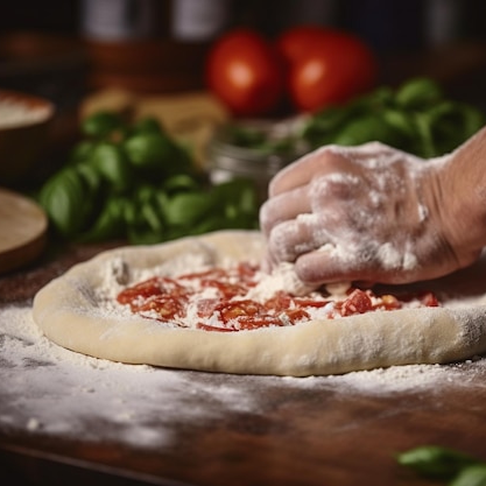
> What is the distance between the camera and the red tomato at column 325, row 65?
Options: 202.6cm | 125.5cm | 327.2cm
125.5cm
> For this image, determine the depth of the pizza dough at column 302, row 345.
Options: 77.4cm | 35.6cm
77.4cm
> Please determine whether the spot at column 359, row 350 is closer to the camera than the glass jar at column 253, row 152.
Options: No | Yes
Yes
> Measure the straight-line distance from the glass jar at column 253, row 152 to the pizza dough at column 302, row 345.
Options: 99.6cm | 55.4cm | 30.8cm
30.8cm
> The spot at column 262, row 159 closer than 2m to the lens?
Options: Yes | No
Yes
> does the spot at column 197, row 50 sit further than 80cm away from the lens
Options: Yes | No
Yes
